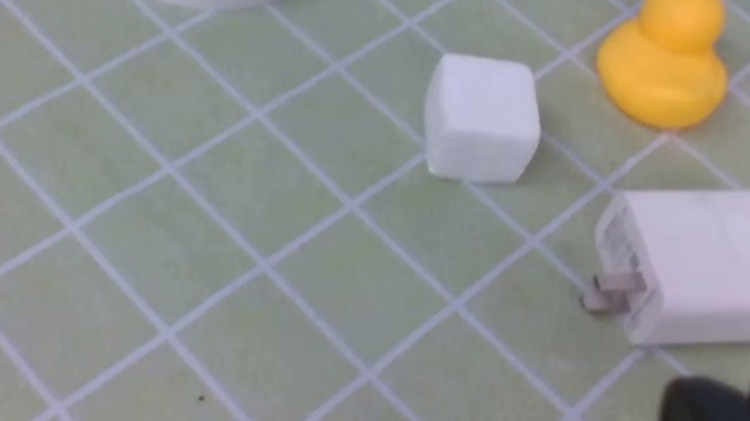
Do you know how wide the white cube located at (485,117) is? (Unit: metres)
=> 0.041 metres.
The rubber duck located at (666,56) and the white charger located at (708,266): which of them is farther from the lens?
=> The rubber duck.
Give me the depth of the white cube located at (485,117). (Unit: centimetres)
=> 39.8 centimetres.
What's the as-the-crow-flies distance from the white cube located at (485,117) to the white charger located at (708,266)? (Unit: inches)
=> 3.4 inches.
